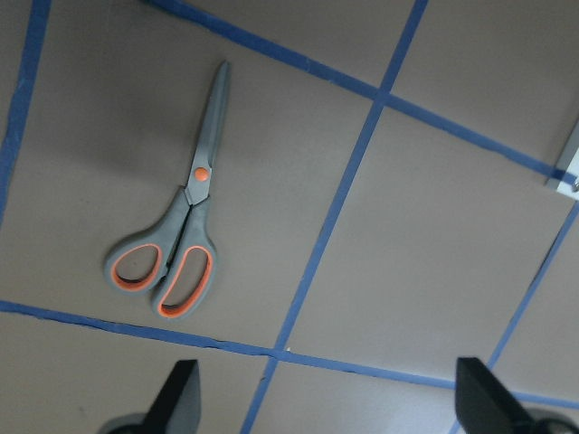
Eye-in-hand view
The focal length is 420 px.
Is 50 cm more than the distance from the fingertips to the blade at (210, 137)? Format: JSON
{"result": true}
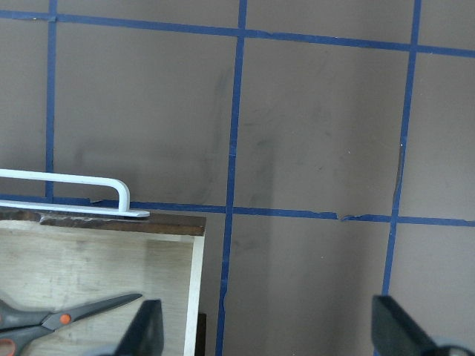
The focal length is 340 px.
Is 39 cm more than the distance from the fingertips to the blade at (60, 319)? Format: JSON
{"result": true}
